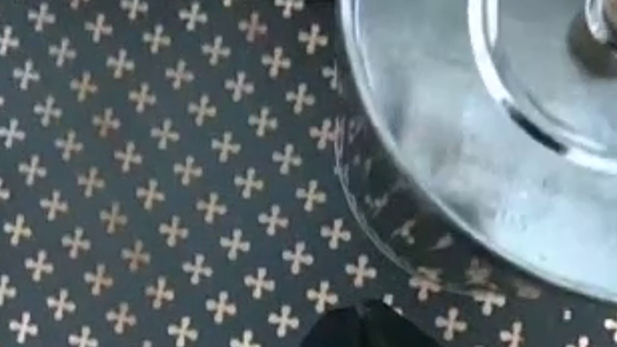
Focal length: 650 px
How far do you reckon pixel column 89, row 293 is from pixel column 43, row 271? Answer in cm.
1.3 centimeters
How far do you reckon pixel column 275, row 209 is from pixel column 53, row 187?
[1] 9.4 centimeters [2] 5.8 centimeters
2
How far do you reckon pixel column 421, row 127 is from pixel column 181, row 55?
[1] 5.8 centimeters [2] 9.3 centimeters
2
